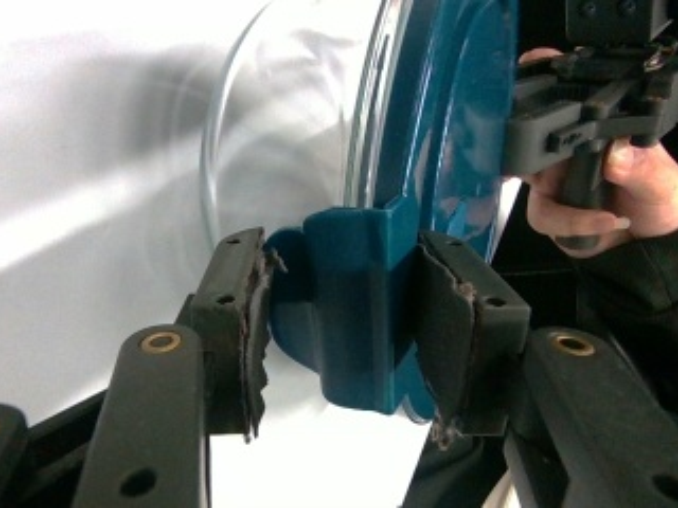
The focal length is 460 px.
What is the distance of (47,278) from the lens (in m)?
0.12

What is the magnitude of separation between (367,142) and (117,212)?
3.55 inches

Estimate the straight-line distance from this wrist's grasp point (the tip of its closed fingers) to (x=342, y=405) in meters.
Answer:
0.03

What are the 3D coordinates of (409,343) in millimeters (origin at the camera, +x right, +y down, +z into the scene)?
(16, 21, 108)

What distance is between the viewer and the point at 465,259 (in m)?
0.09

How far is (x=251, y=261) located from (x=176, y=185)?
0.302 ft

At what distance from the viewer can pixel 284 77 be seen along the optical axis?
23.9 cm

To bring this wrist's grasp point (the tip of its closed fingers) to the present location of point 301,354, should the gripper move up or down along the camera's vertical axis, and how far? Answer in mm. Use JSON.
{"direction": "down", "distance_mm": 19}

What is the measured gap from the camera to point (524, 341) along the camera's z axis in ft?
0.25

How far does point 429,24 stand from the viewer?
0.322 feet

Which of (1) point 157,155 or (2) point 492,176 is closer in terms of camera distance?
(1) point 157,155

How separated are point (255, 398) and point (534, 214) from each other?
0.27 meters

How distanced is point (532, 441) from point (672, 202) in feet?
0.91

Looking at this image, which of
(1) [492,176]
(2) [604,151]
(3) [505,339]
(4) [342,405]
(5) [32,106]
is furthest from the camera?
(2) [604,151]

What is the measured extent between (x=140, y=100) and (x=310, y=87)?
0.11 metres

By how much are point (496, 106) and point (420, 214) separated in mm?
89

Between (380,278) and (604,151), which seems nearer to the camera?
(380,278)

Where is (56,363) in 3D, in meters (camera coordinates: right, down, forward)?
(-0.077, 0.030, 0.117)

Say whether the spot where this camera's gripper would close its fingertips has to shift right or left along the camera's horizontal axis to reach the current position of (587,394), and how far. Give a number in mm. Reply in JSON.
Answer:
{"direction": "right", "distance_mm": 33}

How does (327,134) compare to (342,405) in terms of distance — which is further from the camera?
(327,134)

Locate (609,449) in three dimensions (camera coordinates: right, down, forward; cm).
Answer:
(3.0, 2.2, 5.3)

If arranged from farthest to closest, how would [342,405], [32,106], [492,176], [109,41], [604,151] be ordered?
[604,151]
[492,176]
[109,41]
[32,106]
[342,405]

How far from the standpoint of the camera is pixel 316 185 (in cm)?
23.5

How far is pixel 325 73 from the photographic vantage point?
0.27 meters

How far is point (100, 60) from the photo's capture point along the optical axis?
157mm

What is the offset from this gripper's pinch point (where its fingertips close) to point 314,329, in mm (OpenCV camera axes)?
(-5, 10, -4)

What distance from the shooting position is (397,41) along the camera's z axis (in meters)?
0.10
